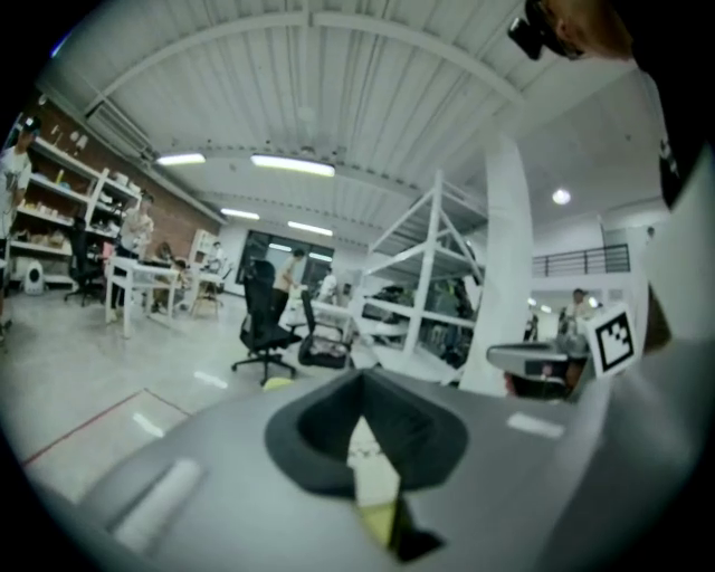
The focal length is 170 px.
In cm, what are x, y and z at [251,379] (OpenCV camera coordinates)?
(-104.2, 90.6, 134.3)

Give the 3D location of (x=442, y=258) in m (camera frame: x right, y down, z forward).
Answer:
(0.602, -0.199, 1.122)

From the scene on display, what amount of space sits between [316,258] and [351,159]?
3230 mm

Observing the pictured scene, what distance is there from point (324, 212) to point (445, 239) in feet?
12.059

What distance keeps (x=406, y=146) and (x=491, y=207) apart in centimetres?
136.8

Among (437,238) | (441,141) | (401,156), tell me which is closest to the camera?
(437,238)

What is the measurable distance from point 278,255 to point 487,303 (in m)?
4.977

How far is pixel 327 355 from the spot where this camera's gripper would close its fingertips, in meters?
1.462

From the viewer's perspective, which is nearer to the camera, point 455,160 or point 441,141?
point 441,141

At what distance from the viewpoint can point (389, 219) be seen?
372.3cm

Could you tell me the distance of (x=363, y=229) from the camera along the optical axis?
4.269 metres

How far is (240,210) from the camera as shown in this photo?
12.293ft

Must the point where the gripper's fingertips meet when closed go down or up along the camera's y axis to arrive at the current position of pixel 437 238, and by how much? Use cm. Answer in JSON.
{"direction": "up", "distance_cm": 43.2}

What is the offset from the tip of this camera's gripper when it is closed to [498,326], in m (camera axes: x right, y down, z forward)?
(0.789, 0.178, 0.671)

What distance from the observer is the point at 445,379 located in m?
0.987

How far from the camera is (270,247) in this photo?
454.1 cm

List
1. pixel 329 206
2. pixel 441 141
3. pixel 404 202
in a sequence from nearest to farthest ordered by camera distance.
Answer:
pixel 441 141, pixel 404 202, pixel 329 206

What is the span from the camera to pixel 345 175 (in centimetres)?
220.7

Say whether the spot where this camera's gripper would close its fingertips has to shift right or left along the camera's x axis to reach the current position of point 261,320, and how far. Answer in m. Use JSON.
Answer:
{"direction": "left", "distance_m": 0.888}

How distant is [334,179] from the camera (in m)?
2.642

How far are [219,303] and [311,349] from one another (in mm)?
3744

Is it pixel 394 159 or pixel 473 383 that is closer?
pixel 473 383

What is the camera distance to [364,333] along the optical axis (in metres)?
1.865

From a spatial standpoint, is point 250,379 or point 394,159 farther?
point 394,159

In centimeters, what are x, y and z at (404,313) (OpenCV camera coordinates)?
(28.9, 17.1, 102.7)

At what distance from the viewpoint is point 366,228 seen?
4.282m

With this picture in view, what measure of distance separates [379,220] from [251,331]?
3567 millimetres
